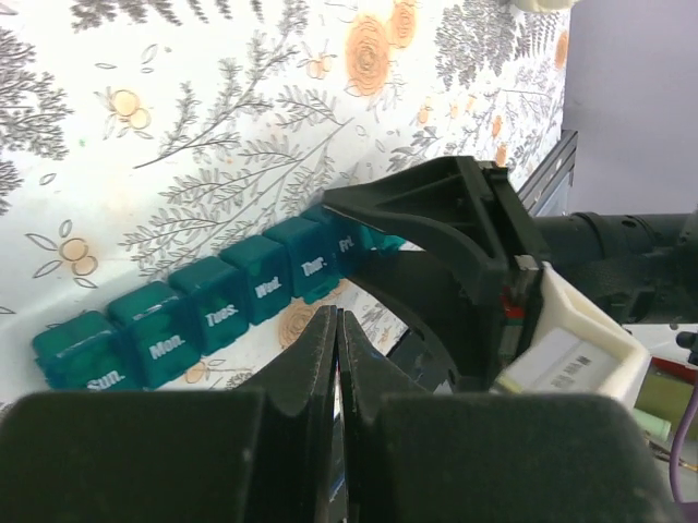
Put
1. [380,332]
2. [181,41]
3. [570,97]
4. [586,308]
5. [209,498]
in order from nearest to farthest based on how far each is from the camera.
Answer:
[209,498] < [586,308] < [181,41] < [380,332] < [570,97]

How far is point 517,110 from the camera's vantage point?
45.3 cm

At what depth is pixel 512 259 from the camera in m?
0.178

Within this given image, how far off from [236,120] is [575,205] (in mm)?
657

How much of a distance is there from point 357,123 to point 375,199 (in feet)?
0.209

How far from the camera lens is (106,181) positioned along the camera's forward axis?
16.9 centimetres

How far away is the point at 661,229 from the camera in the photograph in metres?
0.201

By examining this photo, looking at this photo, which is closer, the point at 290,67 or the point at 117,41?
the point at 117,41

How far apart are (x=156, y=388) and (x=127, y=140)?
0.106 meters

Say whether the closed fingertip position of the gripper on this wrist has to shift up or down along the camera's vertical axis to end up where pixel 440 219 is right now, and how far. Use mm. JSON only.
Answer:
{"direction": "up", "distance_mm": 41}

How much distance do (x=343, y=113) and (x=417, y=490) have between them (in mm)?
252

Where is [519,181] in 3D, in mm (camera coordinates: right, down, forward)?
(216, -101, 514)

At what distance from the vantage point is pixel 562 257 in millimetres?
197

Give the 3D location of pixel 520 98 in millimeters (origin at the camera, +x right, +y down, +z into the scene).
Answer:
(191, -177, 449)

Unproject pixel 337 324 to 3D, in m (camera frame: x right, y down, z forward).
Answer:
(-0.001, 0.017, 0.123)

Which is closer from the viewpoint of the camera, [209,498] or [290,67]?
[209,498]

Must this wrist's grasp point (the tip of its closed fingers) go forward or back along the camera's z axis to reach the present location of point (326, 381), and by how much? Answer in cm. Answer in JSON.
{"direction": "back", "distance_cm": 6.4}

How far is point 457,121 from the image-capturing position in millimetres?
362

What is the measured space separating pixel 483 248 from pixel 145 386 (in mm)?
155

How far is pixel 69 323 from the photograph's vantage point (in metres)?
0.167

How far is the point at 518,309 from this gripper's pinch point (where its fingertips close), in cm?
8.2

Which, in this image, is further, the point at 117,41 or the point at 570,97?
the point at 570,97

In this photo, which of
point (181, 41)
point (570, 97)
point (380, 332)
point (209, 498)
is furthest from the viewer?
point (570, 97)

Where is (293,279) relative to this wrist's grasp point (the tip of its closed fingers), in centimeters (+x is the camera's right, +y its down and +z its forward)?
(-2.3, -1.1, 7.7)

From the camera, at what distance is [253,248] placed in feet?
0.702

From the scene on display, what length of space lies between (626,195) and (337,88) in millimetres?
575

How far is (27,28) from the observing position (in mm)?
138
